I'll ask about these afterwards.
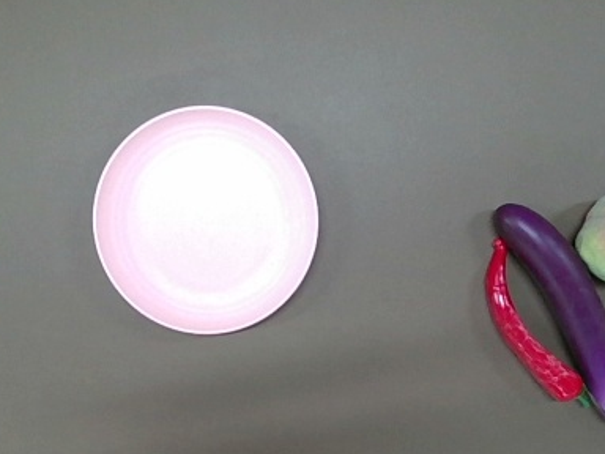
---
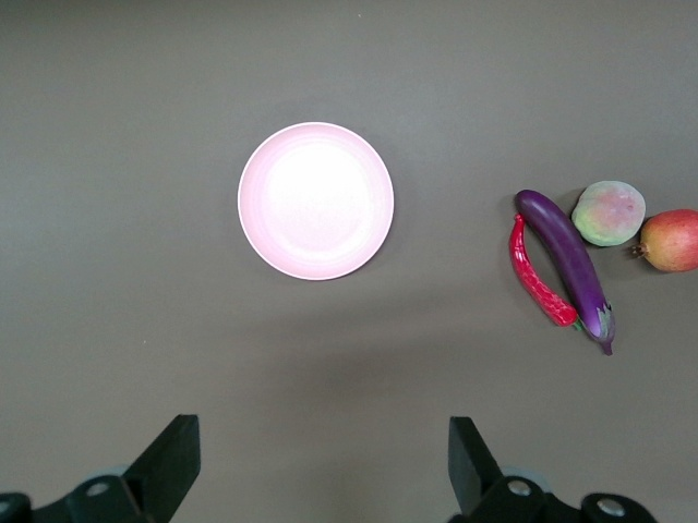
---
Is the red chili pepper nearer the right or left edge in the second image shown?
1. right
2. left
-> 1. right
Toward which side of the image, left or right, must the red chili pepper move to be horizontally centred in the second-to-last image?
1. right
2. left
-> 2. left
